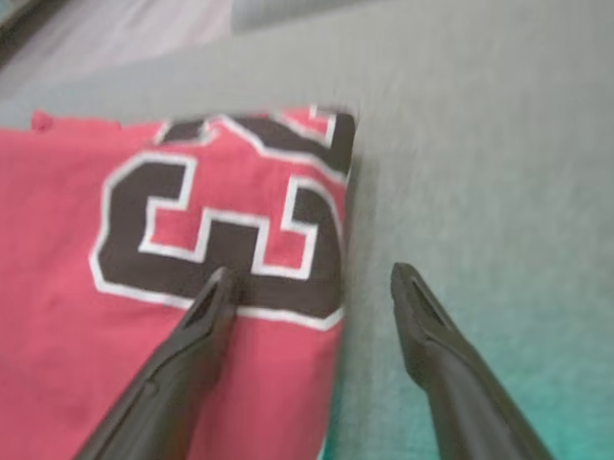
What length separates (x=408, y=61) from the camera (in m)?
0.202

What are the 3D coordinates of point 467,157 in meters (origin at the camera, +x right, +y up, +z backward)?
(0.062, 0.028, -0.146)

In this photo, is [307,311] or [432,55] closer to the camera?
[307,311]

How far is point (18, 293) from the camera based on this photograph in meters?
0.117

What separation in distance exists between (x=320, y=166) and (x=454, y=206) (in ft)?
0.169

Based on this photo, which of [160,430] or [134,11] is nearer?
[160,430]

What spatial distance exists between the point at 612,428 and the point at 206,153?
5.14 inches

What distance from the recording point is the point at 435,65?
19.3cm

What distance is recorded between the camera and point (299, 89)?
218 millimetres

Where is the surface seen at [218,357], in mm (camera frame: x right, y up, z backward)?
(-21, -30, -87)

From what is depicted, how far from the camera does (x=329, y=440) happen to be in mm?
101

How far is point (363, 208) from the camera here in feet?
0.477

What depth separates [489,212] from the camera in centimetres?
12.7

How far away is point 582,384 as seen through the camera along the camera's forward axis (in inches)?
3.54

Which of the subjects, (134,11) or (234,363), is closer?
(234,363)

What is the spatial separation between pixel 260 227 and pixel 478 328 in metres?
0.069

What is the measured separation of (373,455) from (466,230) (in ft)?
0.249

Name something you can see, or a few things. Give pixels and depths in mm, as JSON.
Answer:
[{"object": "grey cushion", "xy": [545, 134], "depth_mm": 141}, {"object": "folded red garment", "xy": [13, 247], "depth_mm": 125}]
